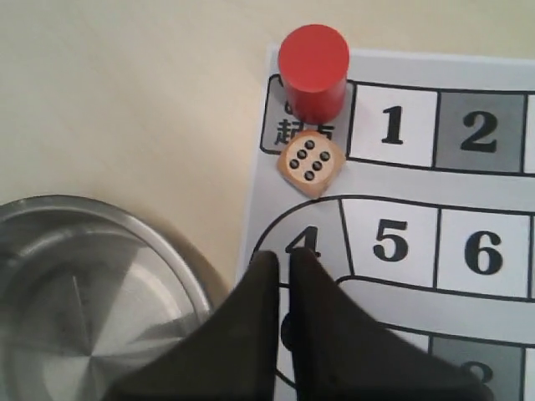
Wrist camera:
estimated width of the die: 29 mm
the die at column 309, row 163 ↔ the board at column 493, row 175 distance: 104 mm
